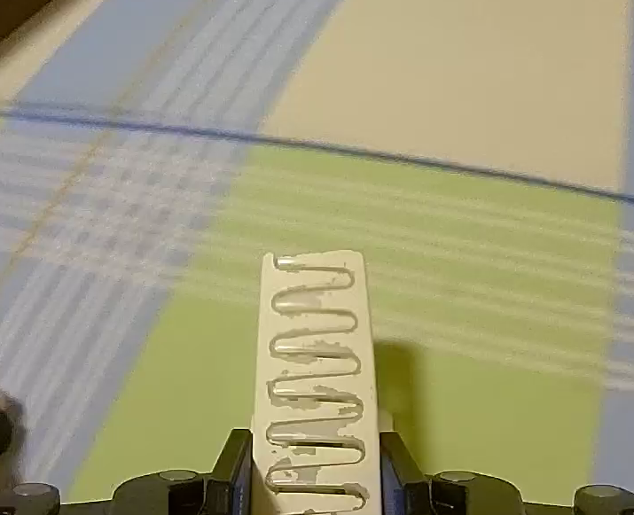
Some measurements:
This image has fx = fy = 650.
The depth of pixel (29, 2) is 0.363m.
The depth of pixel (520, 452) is 0.178m.
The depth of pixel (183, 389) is 0.204m.
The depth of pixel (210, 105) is 0.288m.
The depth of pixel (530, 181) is 0.239m.
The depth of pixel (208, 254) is 0.237m.
